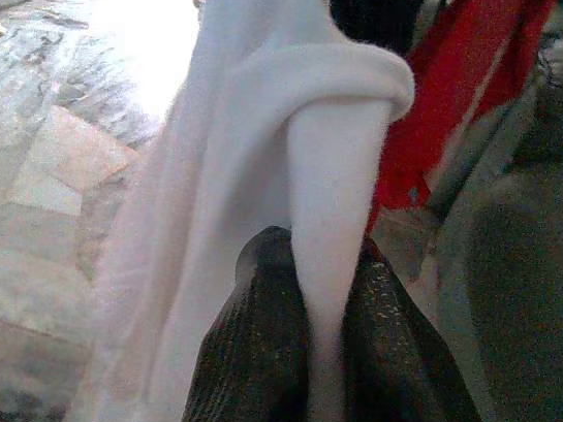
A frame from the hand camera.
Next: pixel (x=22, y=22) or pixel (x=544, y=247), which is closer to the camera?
pixel (x=544, y=247)

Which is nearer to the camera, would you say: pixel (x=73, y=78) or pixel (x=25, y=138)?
pixel (x=25, y=138)

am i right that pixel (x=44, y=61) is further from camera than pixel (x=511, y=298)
Yep.

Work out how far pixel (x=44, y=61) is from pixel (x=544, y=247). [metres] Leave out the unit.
1.37

